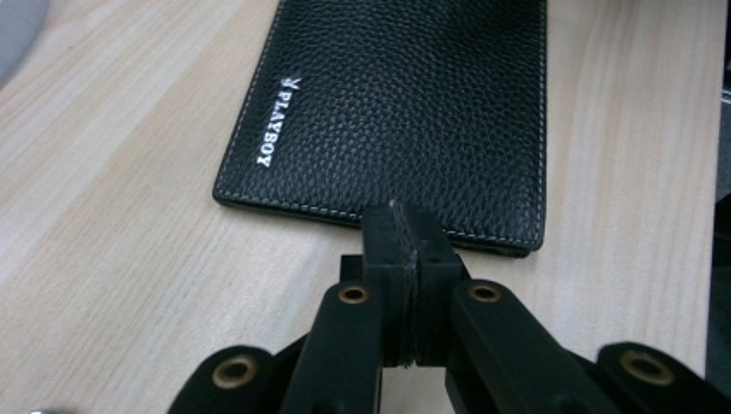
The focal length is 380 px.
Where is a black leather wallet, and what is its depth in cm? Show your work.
Position in the image: (393, 107)
Endpoints: (236, 122), (545, 127)
Span in pixels = sqrt((545 - 236)**2 + (127 - 122)**2) = 309 px
Physical span ~ 11.6 cm
Depth = focal length * physical span / span in pixels = 380 * 11.6 / 309 = 14.3 cm
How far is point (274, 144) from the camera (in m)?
0.137
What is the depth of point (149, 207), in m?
0.127
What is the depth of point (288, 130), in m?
0.139
